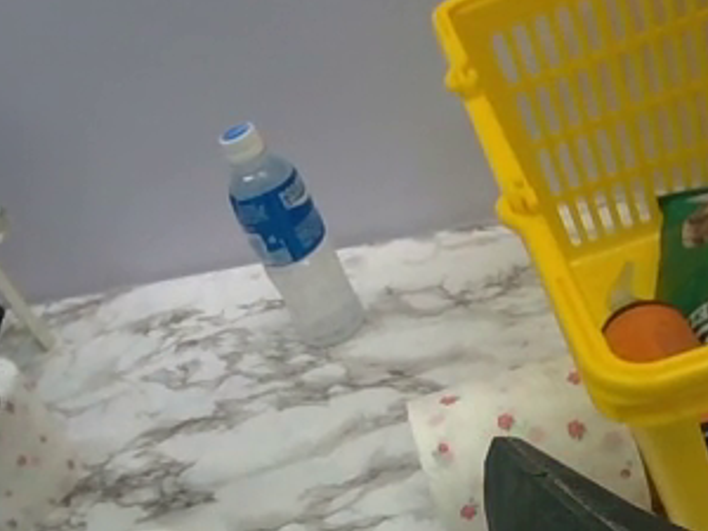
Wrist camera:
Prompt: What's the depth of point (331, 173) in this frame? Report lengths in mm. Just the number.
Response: 914

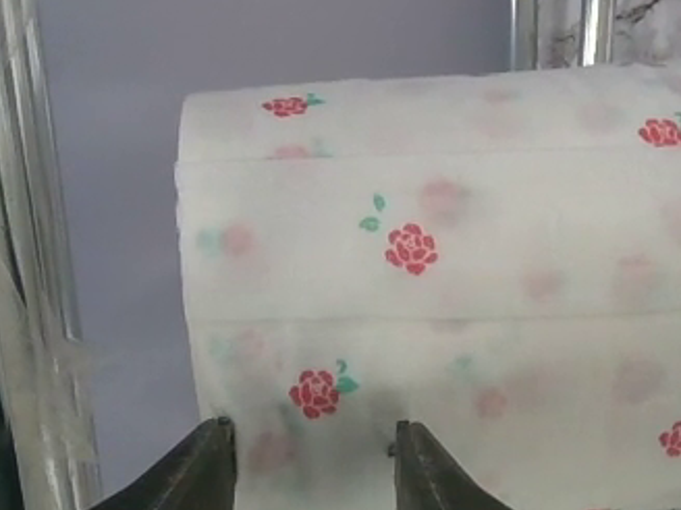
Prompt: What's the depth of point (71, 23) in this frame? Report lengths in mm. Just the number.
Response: 315

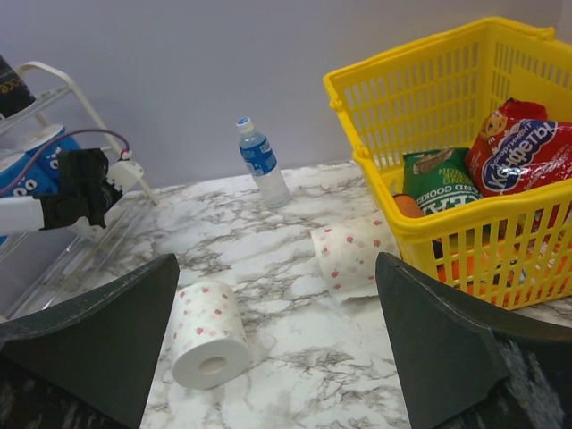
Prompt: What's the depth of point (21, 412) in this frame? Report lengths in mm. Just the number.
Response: 66

